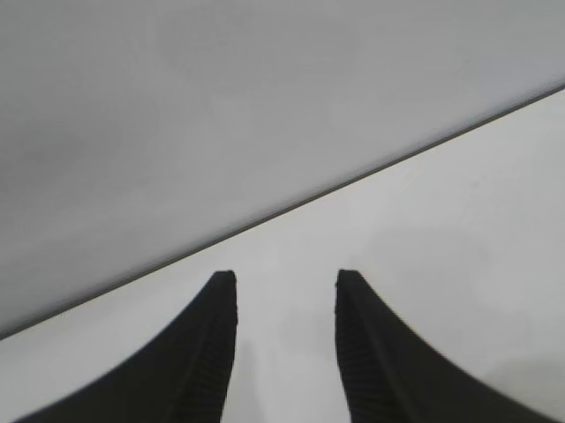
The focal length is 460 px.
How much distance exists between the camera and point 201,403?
0.076 m

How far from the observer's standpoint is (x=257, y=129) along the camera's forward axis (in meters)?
0.292

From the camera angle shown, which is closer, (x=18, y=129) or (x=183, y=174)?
(x=18, y=129)

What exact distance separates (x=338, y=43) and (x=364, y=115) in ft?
0.276

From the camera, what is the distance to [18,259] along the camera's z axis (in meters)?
0.281

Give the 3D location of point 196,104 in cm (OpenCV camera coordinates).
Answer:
(-5.0, -5.2, 24.9)

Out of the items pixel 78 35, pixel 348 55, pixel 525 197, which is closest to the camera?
pixel 78 35

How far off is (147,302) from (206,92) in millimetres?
165

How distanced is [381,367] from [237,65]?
19.4cm

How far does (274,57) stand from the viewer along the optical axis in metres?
0.247

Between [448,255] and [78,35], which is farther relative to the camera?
[448,255]

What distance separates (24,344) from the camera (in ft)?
0.997

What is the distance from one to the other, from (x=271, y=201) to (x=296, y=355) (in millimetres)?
121

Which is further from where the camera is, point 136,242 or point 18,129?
point 136,242

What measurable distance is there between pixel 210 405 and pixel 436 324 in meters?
0.266

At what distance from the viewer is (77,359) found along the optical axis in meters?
0.301

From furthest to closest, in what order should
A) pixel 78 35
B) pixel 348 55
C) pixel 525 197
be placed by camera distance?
pixel 525 197 → pixel 348 55 → pixel 78 35

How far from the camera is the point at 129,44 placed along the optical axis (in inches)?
7.82

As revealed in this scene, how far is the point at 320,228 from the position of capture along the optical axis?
0.362 metres

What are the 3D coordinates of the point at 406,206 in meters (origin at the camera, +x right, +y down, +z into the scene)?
(0.097, 0.006, 0.374)

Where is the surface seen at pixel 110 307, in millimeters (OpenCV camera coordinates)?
(-125, 76, 323)

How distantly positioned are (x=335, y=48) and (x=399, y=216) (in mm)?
158

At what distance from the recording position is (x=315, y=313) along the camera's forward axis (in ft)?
1.065
